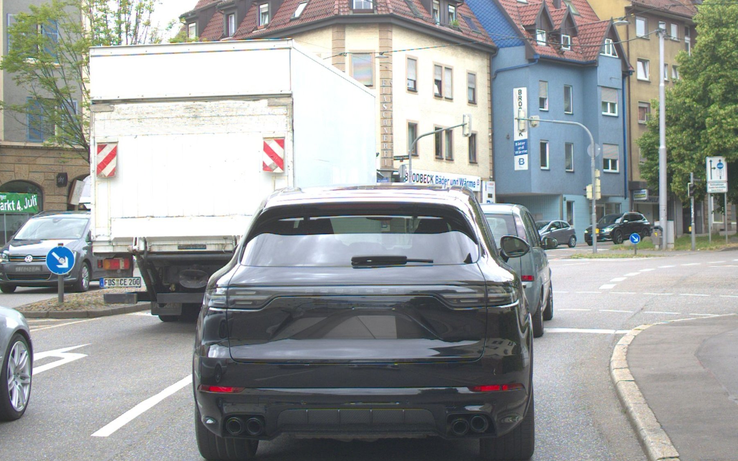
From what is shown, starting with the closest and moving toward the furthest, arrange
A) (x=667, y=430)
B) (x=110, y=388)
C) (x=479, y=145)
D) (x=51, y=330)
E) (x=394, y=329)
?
(x=394, y=329) < (x=667, y=430) < (x=110, y=388) < (x=51, y=330) < (x=479, y=145)

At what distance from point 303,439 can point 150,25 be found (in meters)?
43.7

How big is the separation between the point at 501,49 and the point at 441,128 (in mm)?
8070

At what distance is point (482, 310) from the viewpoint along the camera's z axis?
7458 millimetres

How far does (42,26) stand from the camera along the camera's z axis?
50236 mm

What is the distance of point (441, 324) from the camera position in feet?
23.8

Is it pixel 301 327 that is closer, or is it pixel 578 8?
pixel 301 327

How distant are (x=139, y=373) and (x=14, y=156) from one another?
1694 inches

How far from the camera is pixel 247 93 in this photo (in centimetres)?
1660

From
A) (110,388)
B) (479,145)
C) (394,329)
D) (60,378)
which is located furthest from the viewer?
(479,145)

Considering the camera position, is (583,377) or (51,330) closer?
(583,377)

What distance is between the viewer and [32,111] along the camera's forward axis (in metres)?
52.0

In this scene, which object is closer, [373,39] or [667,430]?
[667,430]

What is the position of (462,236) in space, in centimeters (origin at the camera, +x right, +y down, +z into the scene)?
(50, 3, 752)

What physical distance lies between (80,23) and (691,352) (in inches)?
1827

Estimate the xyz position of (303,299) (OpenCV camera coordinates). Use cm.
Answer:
(-34, 36, 733)

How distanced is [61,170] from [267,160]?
40.8m

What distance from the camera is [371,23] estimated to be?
67.9 metres

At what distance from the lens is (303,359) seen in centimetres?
741

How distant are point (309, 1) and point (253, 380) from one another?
215ft

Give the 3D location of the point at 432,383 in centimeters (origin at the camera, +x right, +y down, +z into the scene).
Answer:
(33, 80, 734)

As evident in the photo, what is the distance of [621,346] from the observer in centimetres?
1548

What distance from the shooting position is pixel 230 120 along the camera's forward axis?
54.2ft
